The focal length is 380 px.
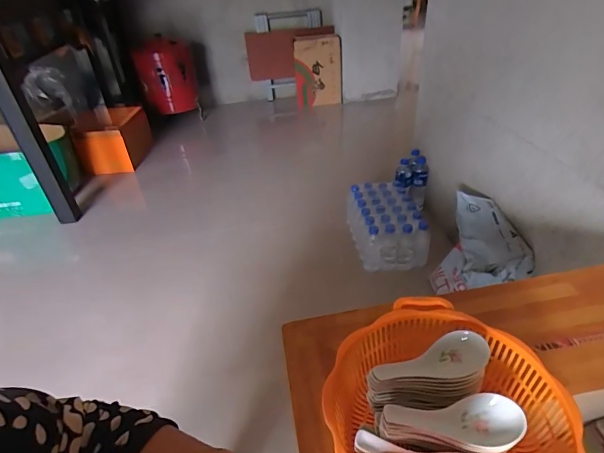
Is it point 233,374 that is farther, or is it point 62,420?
point 233,374

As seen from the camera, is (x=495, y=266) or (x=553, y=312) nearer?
(x=553, y=312)

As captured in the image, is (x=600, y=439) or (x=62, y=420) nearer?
(x=62, y=420)

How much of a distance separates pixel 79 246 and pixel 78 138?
57.2 cm

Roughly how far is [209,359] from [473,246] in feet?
4.34

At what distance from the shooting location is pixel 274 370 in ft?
5.71

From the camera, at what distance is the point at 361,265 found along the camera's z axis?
4.663 feet

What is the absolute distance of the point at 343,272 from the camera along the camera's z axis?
1.57m

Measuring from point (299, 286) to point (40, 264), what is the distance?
137.2 centimetres

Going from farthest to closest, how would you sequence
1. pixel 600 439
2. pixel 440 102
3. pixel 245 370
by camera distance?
pixel 245 370 → pixel 440 102 → pixel 600 439

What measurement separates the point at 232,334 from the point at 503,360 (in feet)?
5.09

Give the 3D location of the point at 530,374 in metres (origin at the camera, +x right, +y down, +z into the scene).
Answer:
(0.232, 0.151, 0.387)

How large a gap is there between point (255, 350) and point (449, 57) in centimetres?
143.2

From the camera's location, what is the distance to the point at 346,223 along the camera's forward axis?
61.25 inches

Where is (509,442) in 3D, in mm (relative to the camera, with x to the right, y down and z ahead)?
(180, 187, 329)

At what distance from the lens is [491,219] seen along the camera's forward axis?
3.533 ft

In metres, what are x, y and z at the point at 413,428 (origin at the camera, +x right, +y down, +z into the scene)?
(0.098, 0.178, 0.337)

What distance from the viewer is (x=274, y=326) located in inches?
69.07

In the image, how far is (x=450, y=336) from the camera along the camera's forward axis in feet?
1.31

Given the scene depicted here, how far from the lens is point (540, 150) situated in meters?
0.96

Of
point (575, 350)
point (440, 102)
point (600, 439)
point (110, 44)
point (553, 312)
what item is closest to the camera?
point (600, 439)

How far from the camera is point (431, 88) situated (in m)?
1.50

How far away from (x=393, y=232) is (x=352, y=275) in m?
0.32
